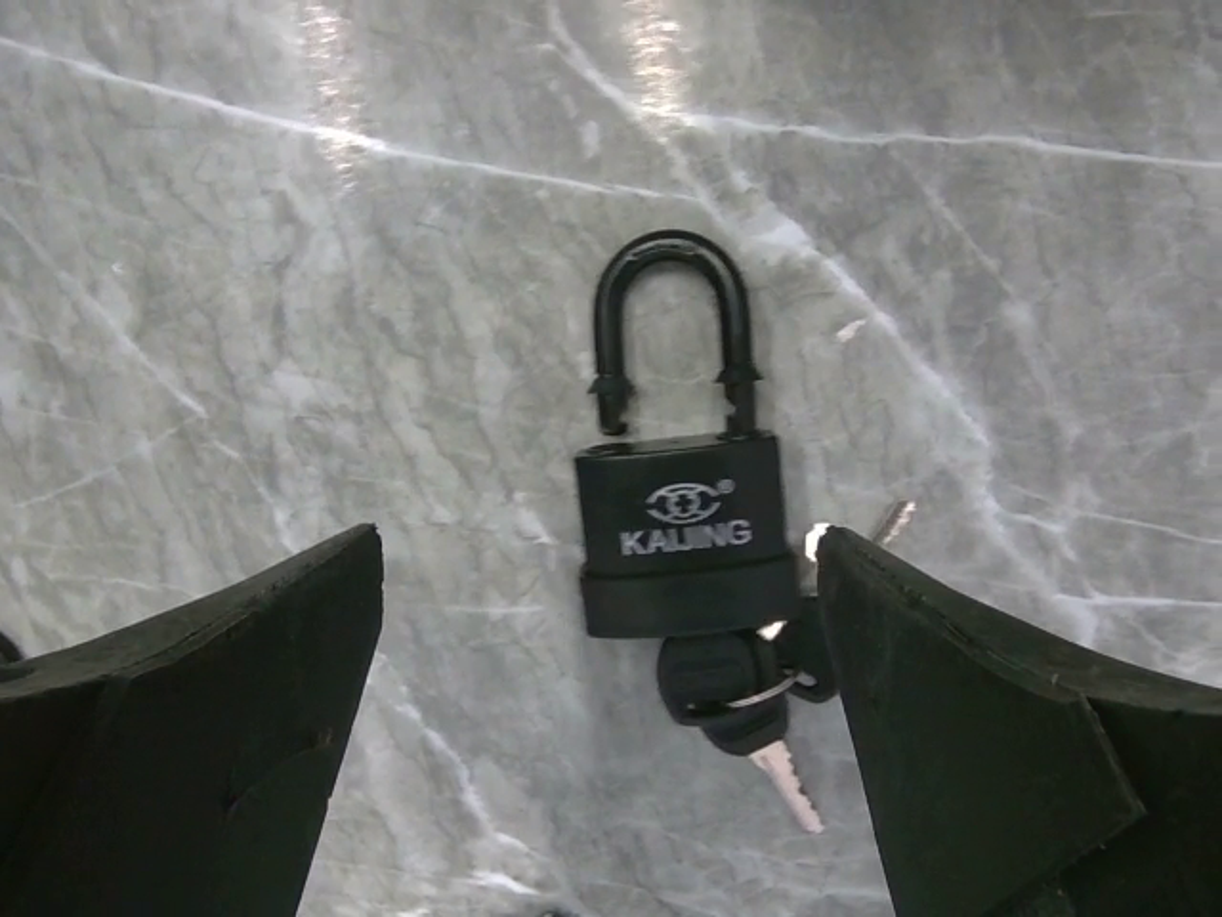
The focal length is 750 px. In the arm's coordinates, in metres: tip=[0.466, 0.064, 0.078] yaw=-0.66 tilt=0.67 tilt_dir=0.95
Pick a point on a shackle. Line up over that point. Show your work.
Shackle: pixel (680, 247)
Going straight down, the gripper lands at: (611, 494)
Gap right in the image ≈ 0.018 m
Gap up in the image ≈ 0.062 m
Image right, in the arm's axes = (cos(yaw), sin(yaw)) = (cos(-0.66), sin(-0.66)) = (0.790, -0.613)
Image up, in the arm's axes = (-sin(yaw), cos(yaw)) = (0.613, 0.790)
Move = gap right × image right + gap up × image up = 0.018 × (0.790, -0.613) + 0.062 × (0.613, 0.790) = (0.052, 0.038) m
New position = tip + move = (0.466, 0.064) + (0.052, 0.038) = (0.518, 0.102) m
Length of the move = √(0.052² + 0.038²) = 0.064 m
Lined up to begin with (within 0.02 m)? 0.064 ≥ 0.02, so no
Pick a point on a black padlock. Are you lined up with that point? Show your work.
Black padlock: pixel (690, 554)
Going straight down, the gripper lands at: (611, 494)
Gap right in the image ≈ 0.020 m
Gap up in the image ≈ -0.014 m
Image right, in the arm's axes = (cos(yaw), sin(yaw)) = (cos(-0.66), sin(-0.66)) = (0.790, -0.613)
Image up, in the arm's axes = (-sin(yaw), cos(yaw)) = (0.613, 0.790)
Move = gap right × image right + gap up × image up = 0.020 × (0.790, -0.613) + (-0.014) × (0.613, 0.790) = (0.007, -0.023) m
New position = tip + move = (0.466, 0.064) + (0.007, -0.023) = (0.473, 0.041) m
Length of the move = √(0.007² + (-0.023)²) = 0.024 m
Lined up (within 0.02 m)? 0.024 ≥ 0.02, so no
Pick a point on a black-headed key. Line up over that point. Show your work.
Black-headed key: pixel (722, 682)
Going straight down, the gripper lands at: (611, 494)
Gap right in the image ≈ 0.029 m
Gap up in the image ≈ -0.051 m
Image right, in the arm's axes = (cos(yaw), sin(yaw)) = (cos(-0.66), sin(-0.66)) = (0.790, -0.613)
Image up, in the arm's axes = (-sin(yaw), cos(yaw)) = (0.613, 0.790)
Move = gap right × image right + gap up × image up = 0.029 × (0.790, -0.613) + (-0.051) × (0.613, 0.790) = (-0.008, -0.058) m
New position = tip + move = (0.466, 0.064) + (-0.008, -0.058) = (0.458, 0.006) m
Length of the move = √((-0.008)² + (-0.058)²) = 0.059 m
Lined up to begin with (within 0.02 m)? 0.059 ≥ 0.02, so no
